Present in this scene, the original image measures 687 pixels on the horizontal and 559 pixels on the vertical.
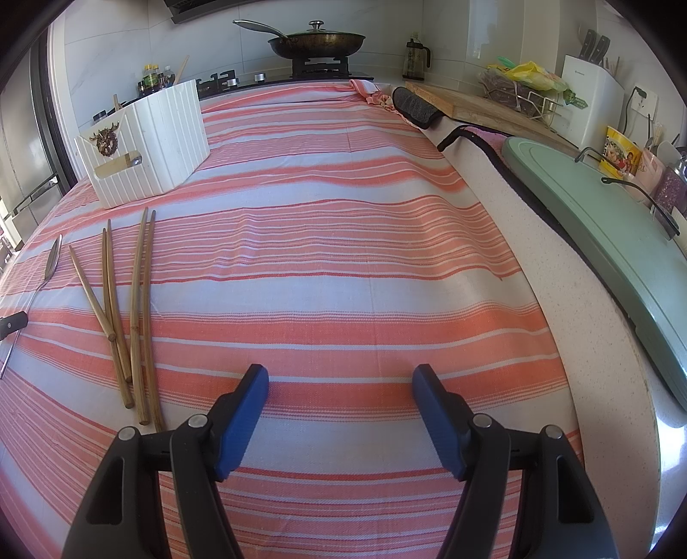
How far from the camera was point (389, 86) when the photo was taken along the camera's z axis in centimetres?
47.7

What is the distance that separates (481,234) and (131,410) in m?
0.259

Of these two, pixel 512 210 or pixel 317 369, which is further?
pixel 512 210

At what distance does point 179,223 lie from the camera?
203 millimetres

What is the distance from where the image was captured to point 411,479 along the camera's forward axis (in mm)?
87

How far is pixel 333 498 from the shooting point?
84 millimetres

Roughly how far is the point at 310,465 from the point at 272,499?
0.076 ft

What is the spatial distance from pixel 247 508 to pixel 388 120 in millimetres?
521

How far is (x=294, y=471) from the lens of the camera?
9.2 centimetres

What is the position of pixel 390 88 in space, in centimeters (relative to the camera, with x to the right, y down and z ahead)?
(12.3, -49.8, 47.5)

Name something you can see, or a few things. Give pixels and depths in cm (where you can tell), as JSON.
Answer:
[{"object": "pan", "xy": [317, 41]}, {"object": "chopsticks", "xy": [135, 309], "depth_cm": 14.1}, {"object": "green board", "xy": [601, 232]}, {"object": "wooden cutting board", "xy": [480, 107], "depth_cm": 24.0}, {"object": "holder", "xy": [150, 145], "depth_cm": 19.7}, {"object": "spoon", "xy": [51, 260]}]

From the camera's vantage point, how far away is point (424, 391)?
3.78 inches

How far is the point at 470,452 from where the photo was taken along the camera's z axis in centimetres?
6.1

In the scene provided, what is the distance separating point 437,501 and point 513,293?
125 mm

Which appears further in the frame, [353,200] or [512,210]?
[353,200]

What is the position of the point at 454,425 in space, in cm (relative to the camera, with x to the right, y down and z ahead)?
(3.7, 4.0, 7.1)

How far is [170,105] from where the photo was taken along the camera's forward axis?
0.189 metres

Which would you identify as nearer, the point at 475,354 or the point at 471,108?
the point at 475,354
